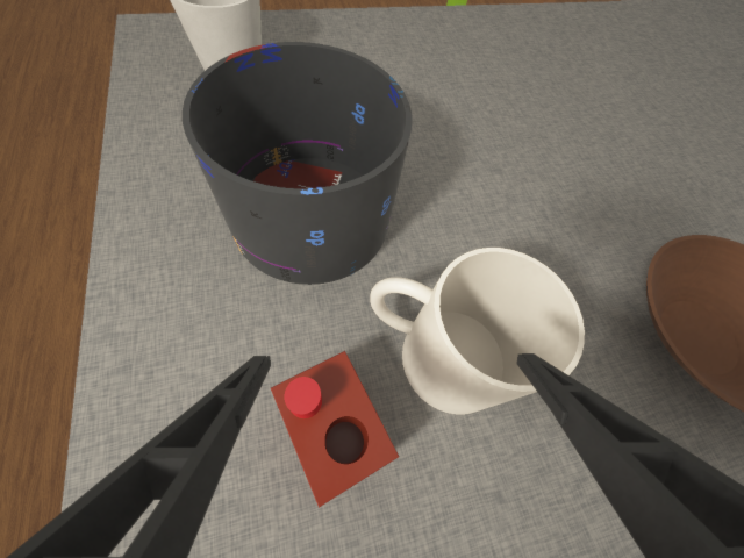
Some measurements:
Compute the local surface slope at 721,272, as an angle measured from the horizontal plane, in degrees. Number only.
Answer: 44
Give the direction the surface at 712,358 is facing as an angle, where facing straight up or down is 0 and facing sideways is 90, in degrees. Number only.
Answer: 0
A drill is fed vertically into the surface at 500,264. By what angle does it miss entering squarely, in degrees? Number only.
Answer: 90
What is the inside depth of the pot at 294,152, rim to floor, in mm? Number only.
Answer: 112
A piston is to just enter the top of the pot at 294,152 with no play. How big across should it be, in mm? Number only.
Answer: 141
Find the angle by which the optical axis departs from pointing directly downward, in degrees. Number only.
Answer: 28
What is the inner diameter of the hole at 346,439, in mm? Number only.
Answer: 25
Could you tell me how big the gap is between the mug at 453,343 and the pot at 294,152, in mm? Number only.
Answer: 42
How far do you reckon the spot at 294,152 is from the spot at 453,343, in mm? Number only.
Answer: 241
